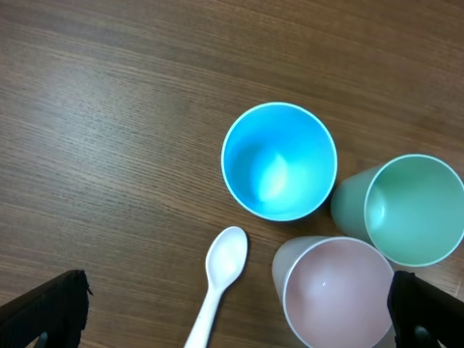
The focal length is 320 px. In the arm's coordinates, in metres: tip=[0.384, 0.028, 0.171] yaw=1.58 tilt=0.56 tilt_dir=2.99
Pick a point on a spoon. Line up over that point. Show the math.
Spoon: pixel (225, 259)
Going straight down, the gripper lands at: (218, 233)
Gap right in the picture ~ 0.007 m
Gap up in the picture ~ -0.022 m
Picture right, in the arm's axes = (cos(yaw), sin(yaw)) = (cos(1.58), sin(1.58)) = (-0.009, 1.000)
Picture up, in the arm's axes = (-sin(yaw), cos(yaw)) = (-1.000, -0.009)
Move = gap right * picture right + gap up * picture up = 0.007 * (-0.009, 1.000) + (-0.022) * (-1.000, -0.009) = (0.022, 0.007) m
Goal = tip + move = (0.384, 0.028) + (0.022, 0.007) = (0.406, 0.035) m
Distance to move = sqrt(0.022**2 + 0.007**2) = 0.023 m
Lined up before moving (within 0.02 m)? 0.023 >= 0.02, so no
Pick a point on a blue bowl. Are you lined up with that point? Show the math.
Blue bowl: pixel (279, 150)
Going straight down, the gripper lands at: (218, 233)
Gap right in the picture ~ 0.054 m
Gap up in the picture ~ 0.073 m
Picture right, in the arm's axes = (cos(yaw), sin(yaw)) = (cos(1.58), sin(1.58)) = (-0.009, 1.000)
Picture up, in the arm's axes = (-sin(yaw), cos(yaw)) = (-1.000, -0.009)
Move = gap right * picture right + gap up * picture up = 0.054 * (-0.009, 1.000) + 0.073 * (-1.000, -0.009) = (-0.073, 0.053) m
Goal = tip + move = (0.384, 0.028) + (-0.073, 0.053) = (0.311, 0.081) m
Distance to move = sqrt((-0.073)**2 + 0.053**2) = 0.090 m
Lined up (within 0.02 m)? 0.090 >= 0.02, so no
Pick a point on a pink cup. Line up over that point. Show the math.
Pink cup: pixel (333, 272)
Going straight down, the gripper lands at: (218, 233)
Gap right in the picture ~ 0.093 m
Gap up in the picture ~ -0.030 m
Picture right, in the arm's axes = (cos(yaw), sin(yaw)) = (cos(1.58), sin(1.58)) = (-0.009, 1.000)
Picture up, in the arm's axes = (-sin(yaw), cos(yaw)) = (-1.000, -0.009)
Move = gap right * picture right + gap up * picture up = 0.093 * (-0.009, 1.000) + (-0.030) * (-1.000, -0.009) = (0.029, 0.093) m
Goal = tip + move = (0.384, 0.028) + (0.029, 0.093) = (0.413, 0.121) m
Distance to move = sqrt(0.029**2 + 0.093**2) = 0.097 m
Lined up before moving (within 0.02 m)? 0.097 >= 0.02, so no
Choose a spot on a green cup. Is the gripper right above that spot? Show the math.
Green cup: pixel (401, 202)
Going straight down, the gripper lands at: (218, 233)
Gap right in the picture ~ 0.159 m
Gap up in the picture ~ 0.028 m
Picture right, in the arm's axes = (cos(yaw), sin(yaw)) = (cos(1.58), sin(1.58)) = (-0.009, 1.000)
Picture up, in the arm's axes = (-sin(yaw), cos(yaw)) = (-1.000, -0.009)
Move = gap right * picture right + gap up * picture up = 0.159 * (-0.009, 1.000) + 0.028 * (-1.000, -0.009) = (-0.029, 0.159) m
Goal = tip + move = (0.384, 0.028) + (-0.029, 0.159) = (0.355, 0.187) m
Distance to move = sqrt((-0.029)**2 + 0.159**2) = 0.162 m
Lined up (within 0.02 m)? 0.162 >= 0.02, so no
